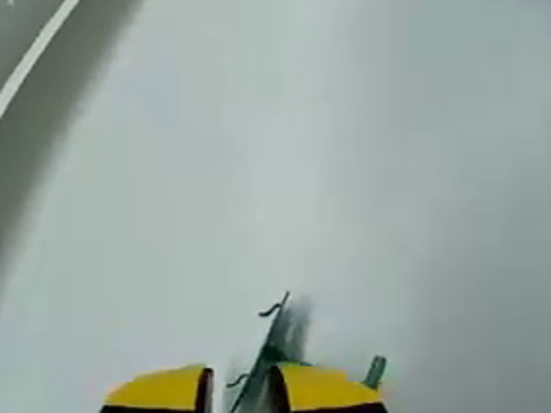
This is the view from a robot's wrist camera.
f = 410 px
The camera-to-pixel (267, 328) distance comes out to 144 mm.
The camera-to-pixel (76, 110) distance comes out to 219 mm.
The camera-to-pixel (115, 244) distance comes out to 171 mm.
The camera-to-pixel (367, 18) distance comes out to 206 mm.
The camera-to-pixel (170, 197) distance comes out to 178 mm.
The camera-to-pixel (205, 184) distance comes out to 177 mm.
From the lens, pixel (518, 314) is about 127 mm away.
